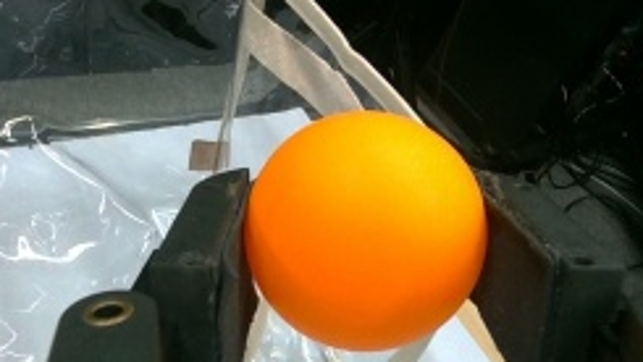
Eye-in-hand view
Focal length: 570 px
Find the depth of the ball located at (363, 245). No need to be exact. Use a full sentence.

The ball located at (363, 245) appears at a camera distance of 81 millimeters.

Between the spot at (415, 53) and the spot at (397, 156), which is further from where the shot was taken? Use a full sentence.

Of the two, the spot at (397, 156) and the spot at (415, 53), the farther is the spot at (415, 53).

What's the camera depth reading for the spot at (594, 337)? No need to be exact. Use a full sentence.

The z-distance from the camera to the spot at (594, 337) is 72 millimeters.

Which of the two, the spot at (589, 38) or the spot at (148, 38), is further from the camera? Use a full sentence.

Between the spot at (148, 38) and the spot at (589, 38), the one that lies farther from the camera is the spot at (589, 38).

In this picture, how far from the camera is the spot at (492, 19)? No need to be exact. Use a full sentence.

The camera sees the spot at (492, 19) at a depth of 1414 millimeters.

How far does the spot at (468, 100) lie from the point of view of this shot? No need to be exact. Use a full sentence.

The spot at (468, 100) lies at roughly 1585 millimeters from the camera.

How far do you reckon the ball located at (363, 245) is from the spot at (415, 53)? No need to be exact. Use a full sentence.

The segment joining the ball located at (363, 245) and the spot at (415, 53) has a length of 1500 millimeters.

